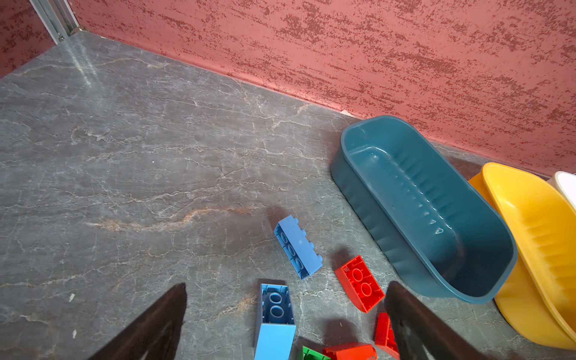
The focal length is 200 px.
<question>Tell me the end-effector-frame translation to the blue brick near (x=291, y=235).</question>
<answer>right 0.8 centimetres / down 7.0 centimetres / forward 11.8 centimetres</answer>
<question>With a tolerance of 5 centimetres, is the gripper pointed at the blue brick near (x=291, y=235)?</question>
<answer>no</answer>
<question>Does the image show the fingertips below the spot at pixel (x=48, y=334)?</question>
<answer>no</answer>
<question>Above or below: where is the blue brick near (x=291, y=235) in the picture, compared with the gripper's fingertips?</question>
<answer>above</answer>
